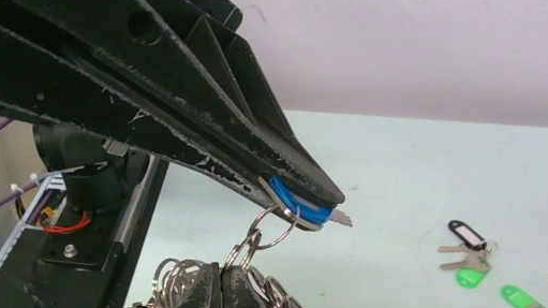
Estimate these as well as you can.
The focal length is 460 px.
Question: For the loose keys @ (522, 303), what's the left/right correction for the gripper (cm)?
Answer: 29.4 right

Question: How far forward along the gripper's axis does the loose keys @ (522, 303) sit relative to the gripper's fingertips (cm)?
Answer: 14.1

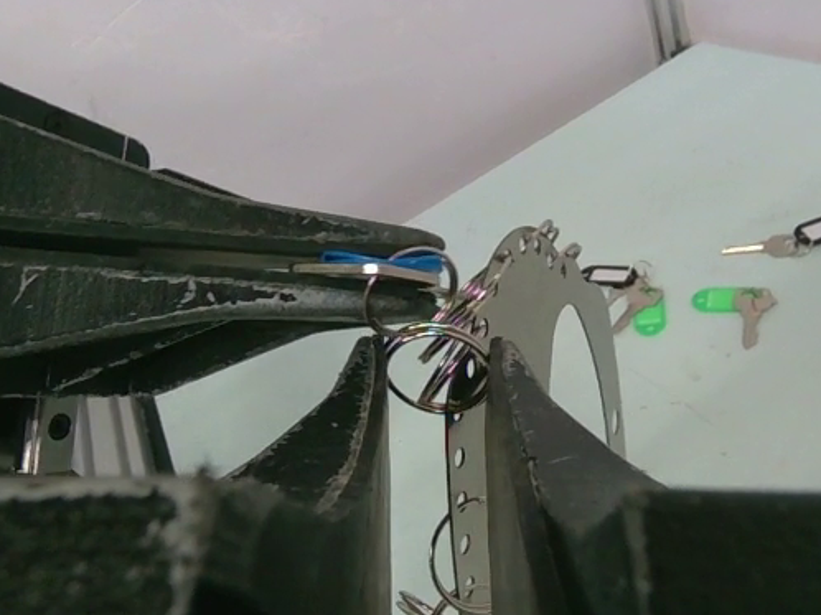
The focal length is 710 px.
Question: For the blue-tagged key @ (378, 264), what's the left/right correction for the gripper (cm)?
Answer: 1.2 left

